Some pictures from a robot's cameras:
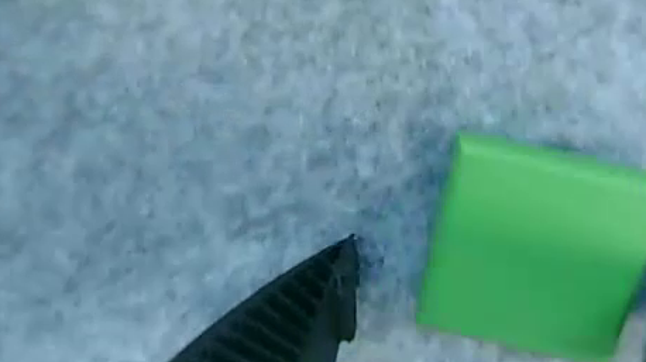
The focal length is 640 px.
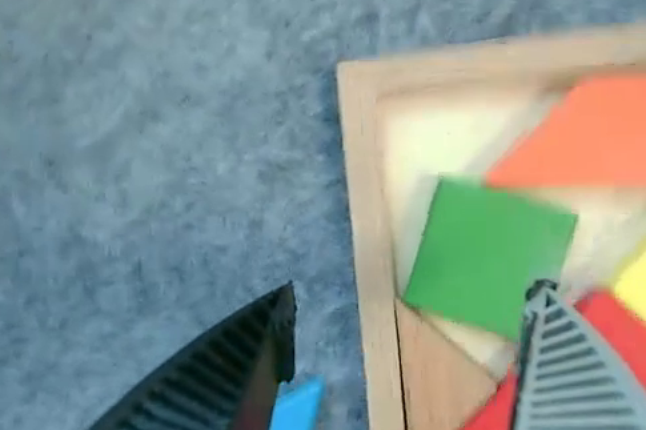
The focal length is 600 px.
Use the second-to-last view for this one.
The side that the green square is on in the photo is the right.
